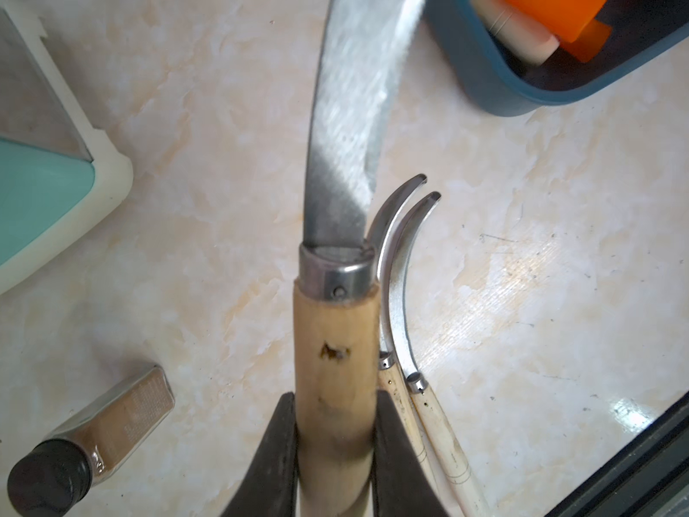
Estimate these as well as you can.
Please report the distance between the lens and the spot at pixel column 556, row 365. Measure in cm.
The depth is 28.8 cm.

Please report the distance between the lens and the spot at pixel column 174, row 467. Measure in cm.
The depth is 27.7 cm.

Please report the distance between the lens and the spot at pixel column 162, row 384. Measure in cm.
The depth is 25.9 cm.

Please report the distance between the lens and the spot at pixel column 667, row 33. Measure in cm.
The depth is 20.2 cm.

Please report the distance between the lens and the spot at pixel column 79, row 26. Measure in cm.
The depth is 23.7 cm.

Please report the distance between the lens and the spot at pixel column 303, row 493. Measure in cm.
The depth is 6.1 cm.

